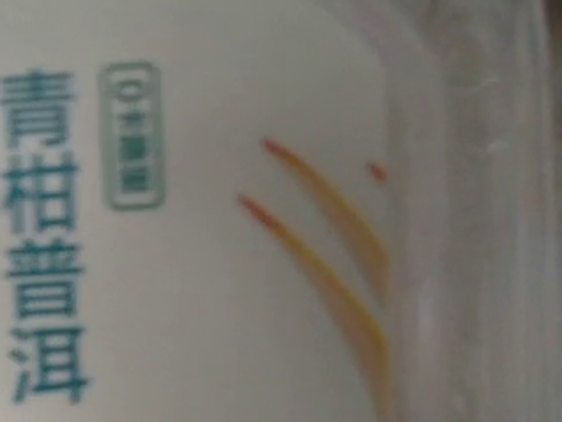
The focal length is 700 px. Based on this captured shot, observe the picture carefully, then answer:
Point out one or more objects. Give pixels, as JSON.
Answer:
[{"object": "white crane label", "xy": [140, 382]}]

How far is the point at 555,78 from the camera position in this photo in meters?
0.10

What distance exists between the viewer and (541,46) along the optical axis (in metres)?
0.10

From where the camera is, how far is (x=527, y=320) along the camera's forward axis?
9.6 cm

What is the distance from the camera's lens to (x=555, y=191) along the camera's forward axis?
101mm
